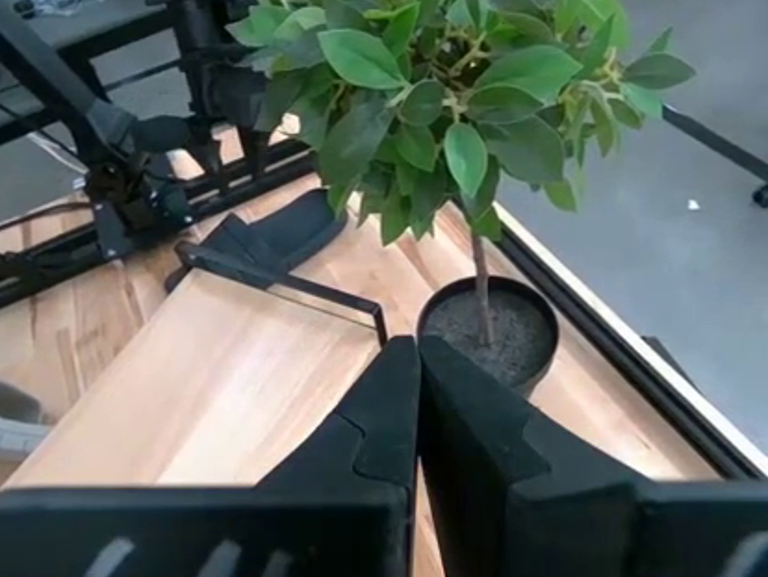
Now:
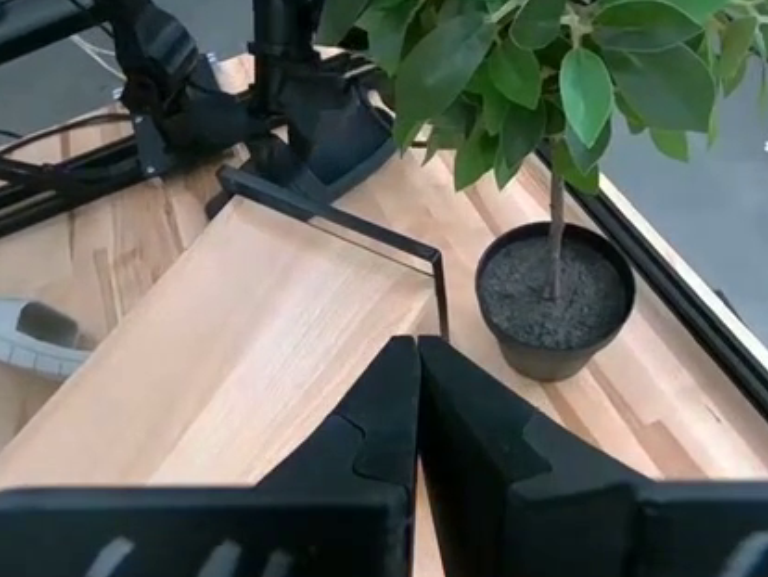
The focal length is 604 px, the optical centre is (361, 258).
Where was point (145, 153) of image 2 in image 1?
[105, 237]
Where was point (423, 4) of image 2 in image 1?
[342, 94]
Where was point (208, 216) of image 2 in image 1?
[167, 290]
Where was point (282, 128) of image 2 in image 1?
[237, 207]
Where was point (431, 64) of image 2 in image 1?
[345, 139]
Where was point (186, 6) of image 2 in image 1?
[142, 101]
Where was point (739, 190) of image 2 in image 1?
[670, 246]
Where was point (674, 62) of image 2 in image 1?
[529, 130]
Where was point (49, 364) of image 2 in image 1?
[13, 441]
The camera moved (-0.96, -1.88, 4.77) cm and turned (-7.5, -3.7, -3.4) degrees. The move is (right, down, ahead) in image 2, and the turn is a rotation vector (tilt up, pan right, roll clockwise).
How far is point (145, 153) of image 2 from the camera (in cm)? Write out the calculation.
Match in image 1: (105, 237)
Lens distortion: small
With the camera's turn undone = (105, 237) rotated by (7.5, 3.7, 3.4) degrees = (151, 145)
Disparity in y = 145 - 153 = -8 px, too small to triangulate
Depth by eye ≈ 73.3 cm
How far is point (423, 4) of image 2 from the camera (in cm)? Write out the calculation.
Match in image 1: (342, 94)
Lens distortion: small
With the camera's turn undone = (342, 94) rotated by (7.5, 3.7, 3.4) degrees = (394, 6)
Disparity in x = 394 - 423 = -29 px
Pixels from centre = 394 - 361 = 33 px
Depth = (focal length · move right - pixels from centre · move ahead) / disparity = (604 · (-0.96) - 33 · 4.77) / (-29) = (-579.84 - 157.41) / (-29) = -737.25 / (-29) = 25.4 cm
